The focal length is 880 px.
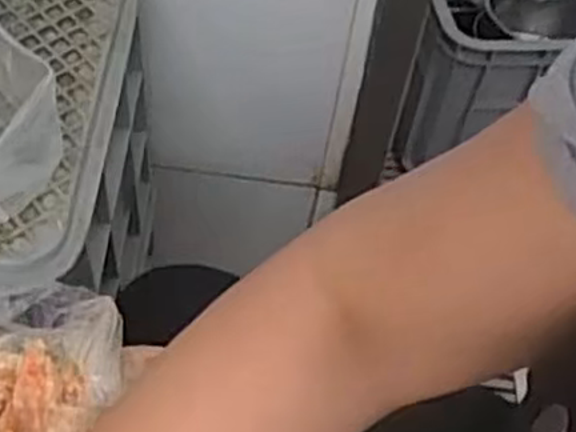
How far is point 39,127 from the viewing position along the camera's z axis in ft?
1.96

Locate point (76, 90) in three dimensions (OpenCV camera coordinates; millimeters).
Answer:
(-171, -102, 692)

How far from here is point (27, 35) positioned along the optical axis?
0.73 meters

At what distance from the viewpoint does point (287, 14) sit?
35.35 inches

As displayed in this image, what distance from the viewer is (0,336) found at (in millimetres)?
520

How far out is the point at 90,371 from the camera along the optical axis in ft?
1.66

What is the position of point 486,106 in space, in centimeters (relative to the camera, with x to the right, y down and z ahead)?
(27.4, -16.0, 132.1)

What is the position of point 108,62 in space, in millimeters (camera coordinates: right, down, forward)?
(-147, -126, 701)

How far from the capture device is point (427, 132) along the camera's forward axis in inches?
51.75

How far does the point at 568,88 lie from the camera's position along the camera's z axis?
1.079 feet

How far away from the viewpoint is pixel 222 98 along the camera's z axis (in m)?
1.00

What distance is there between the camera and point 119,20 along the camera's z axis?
0.75 m
